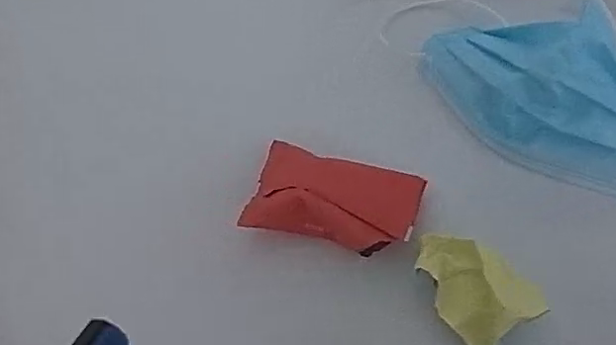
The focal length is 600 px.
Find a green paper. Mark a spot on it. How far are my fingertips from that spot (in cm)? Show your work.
Where the fingertips would meet: at (369, 326), depth ≈ 13.1 cm
Green paper: at (484, 299), depth ≈ 27.2 cm
Ahead = object depth − fingertip depth = 27.2 − 13.1 = 14.1 cm
Right of the fingertips ≈ 5.4 cm
Down from the fingertips ≈ 2.5 cm
Distance = √(ahead² + right² + down²) = √(14.1² + 5.4² + 2.5²) = 15.3 cm
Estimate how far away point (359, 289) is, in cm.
28.8
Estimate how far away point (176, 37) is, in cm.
36.6
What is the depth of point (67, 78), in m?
0.354
